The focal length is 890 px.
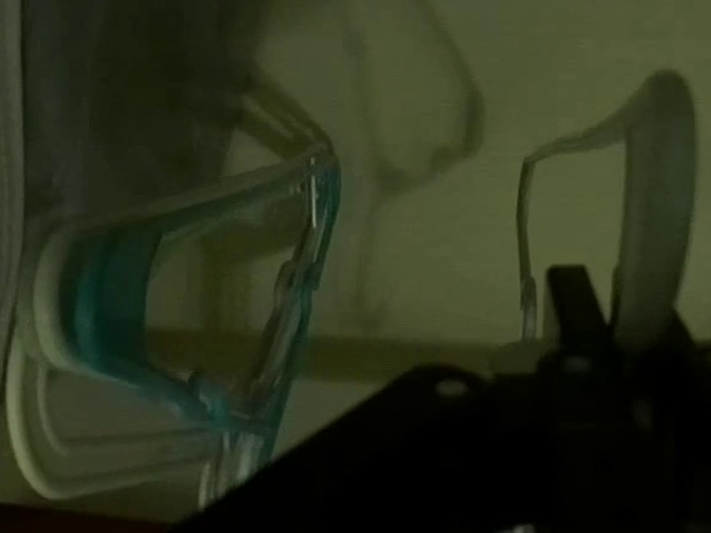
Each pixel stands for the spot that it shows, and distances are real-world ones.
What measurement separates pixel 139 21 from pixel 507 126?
25.2 cm

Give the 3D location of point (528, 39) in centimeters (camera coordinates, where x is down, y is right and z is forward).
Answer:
(-15.6, 11.9, 59.6)

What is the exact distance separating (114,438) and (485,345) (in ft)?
1.21

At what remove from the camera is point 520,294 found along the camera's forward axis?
631 millimetres

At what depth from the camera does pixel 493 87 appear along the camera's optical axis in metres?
0.61

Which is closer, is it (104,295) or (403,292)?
(104,295)

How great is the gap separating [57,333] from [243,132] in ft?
1.44

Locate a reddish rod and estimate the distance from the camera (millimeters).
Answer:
(27, 531), 505 millimeters

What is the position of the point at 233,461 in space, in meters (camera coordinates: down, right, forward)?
(0.092, -0.057, 0.441)

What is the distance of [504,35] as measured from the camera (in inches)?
23.65

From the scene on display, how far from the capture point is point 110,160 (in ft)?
1.71

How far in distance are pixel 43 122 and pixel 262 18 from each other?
23.5 cm

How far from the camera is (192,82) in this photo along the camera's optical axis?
576mm

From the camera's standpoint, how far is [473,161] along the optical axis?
62.4cm

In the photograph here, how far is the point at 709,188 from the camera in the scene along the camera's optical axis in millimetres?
578

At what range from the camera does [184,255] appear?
0.70m

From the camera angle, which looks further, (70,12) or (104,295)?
(70,12)

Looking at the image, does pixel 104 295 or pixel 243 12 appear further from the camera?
pixel 243 12
